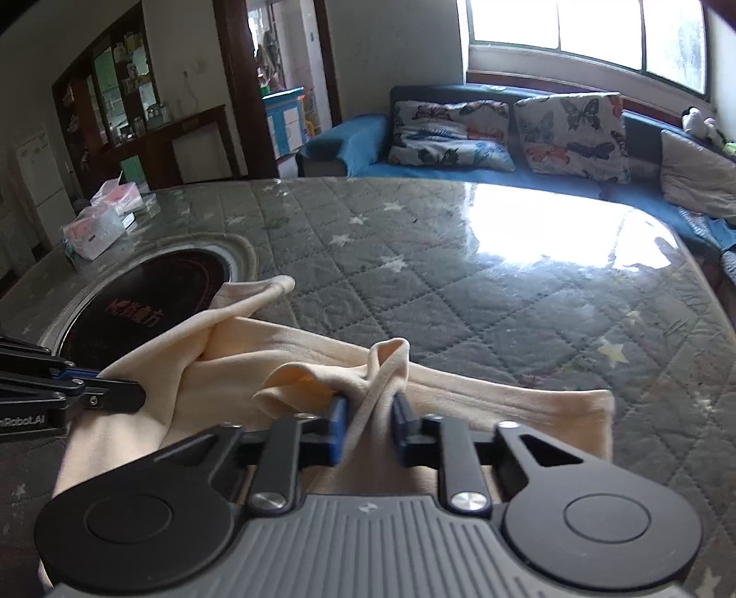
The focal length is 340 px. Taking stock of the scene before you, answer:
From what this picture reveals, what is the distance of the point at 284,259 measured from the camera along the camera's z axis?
1.119 ft

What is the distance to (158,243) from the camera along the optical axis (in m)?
0.43

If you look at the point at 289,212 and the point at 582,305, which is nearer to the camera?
the point at 582,305

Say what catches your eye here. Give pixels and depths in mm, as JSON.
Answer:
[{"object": "garment", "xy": [239, 363], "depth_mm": 175}]

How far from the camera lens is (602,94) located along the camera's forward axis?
3.700 ft

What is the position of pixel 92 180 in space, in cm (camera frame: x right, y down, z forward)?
(-326.5, -165.1, 276.8)

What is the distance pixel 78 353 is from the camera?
271 mm

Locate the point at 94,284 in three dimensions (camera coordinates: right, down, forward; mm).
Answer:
(-401, -53, 375)

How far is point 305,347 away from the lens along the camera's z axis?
199 millimetres

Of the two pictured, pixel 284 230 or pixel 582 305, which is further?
pixel 284 230

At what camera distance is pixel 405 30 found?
4.571 ft

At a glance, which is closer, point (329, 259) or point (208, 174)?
point (329, 259)

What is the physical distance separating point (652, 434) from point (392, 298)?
22.3cm

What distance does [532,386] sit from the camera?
0.20 metres

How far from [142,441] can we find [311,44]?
173.71 inches

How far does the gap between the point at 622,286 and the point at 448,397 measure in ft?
0.76

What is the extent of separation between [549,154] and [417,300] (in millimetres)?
1597

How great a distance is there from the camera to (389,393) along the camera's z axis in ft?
0.46
